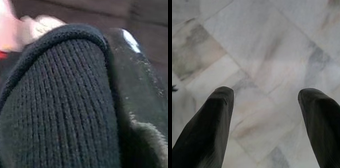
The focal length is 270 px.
Point (80, 85) closer than 3 cm to the lens? Return a boolean.
Answer:
false
Checking: how far is point (4, 18) from my camera right now?
Answer:
about 116.0 cm
please estimate depth for point (49, 60)
Answer:
about 6.7 cm
Is distance camera to point (9, 89) smaller than 10 cm? Return a boolean.
Answer:
true
Camera-to-point (91, 121) range?
Answer:
about 6.0 cm
depth of point (47, 103)
Answer:
about 6.1 cm
how far is it point (47, 103) to point (9, 89)
Answer:
about 1.4 cm
